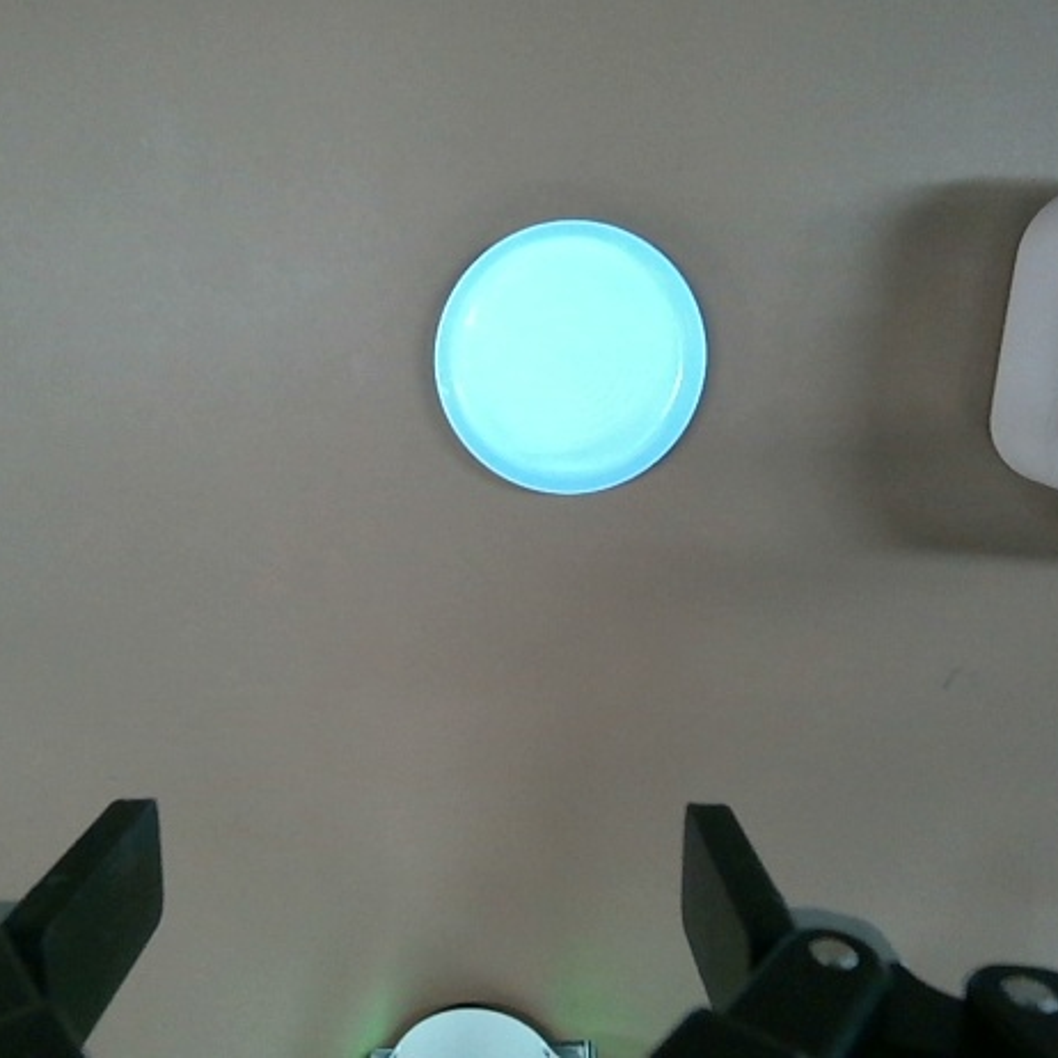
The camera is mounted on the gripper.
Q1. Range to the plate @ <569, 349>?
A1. Depth: 61.3 cm.

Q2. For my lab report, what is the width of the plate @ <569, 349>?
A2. Just about 18.5 cm.

